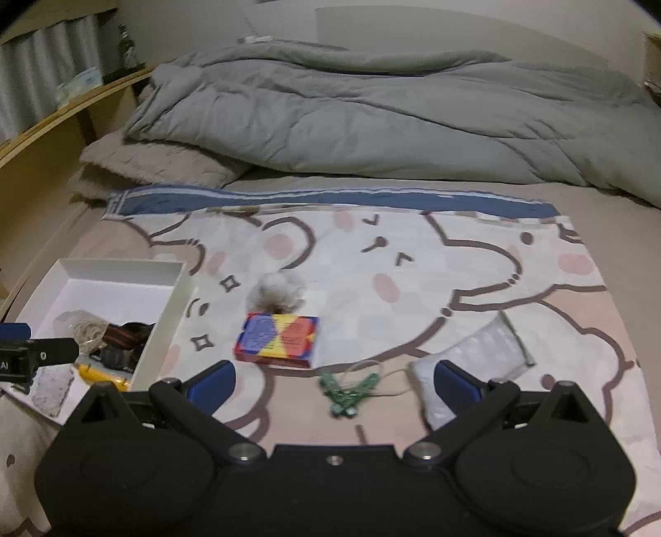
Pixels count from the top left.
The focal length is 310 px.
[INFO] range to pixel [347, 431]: 27cm.
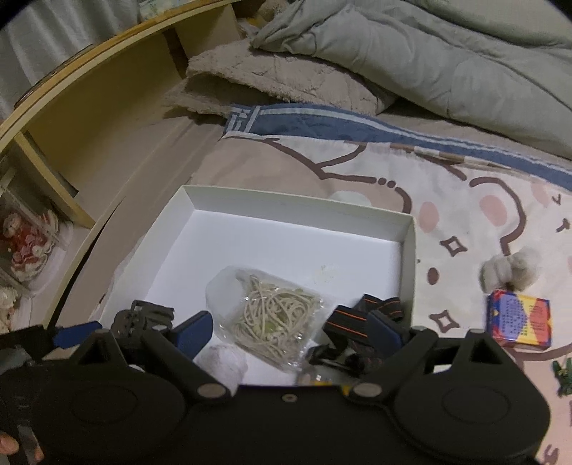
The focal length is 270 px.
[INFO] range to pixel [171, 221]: 35cm.
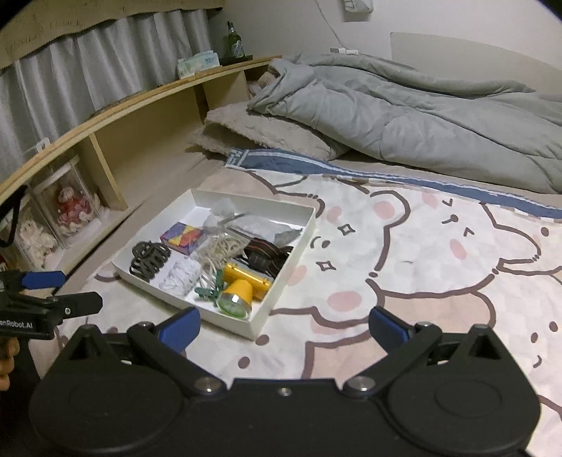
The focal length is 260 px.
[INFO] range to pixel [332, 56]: 81cm.
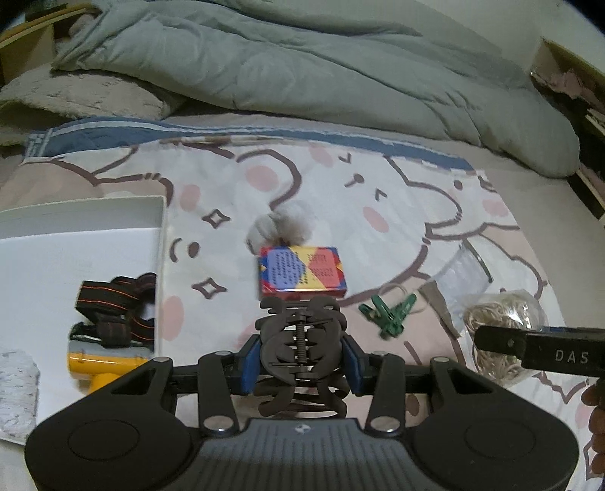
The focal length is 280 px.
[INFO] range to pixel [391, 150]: 49cm.
